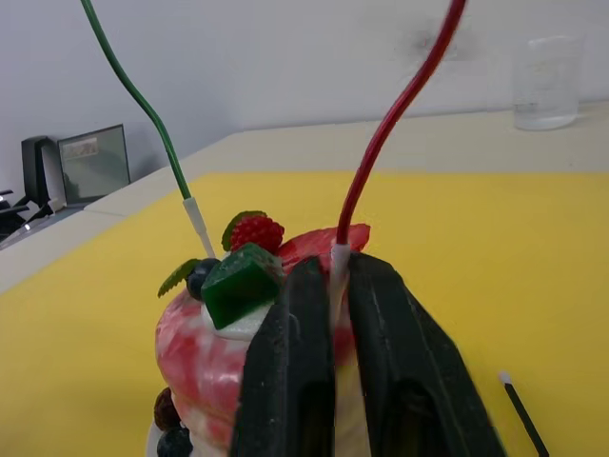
Depth of the spot at pixel (124, 177) from the viewer? [millimeters] Answer: 989mm.
Depth of the red candle seen at (395, 114) from the viewer? [millimeters] Answer: 88mm.
Depth of the spot at pixel (89, 145) from the viewer? [millimeters] Answer: 1041mm.
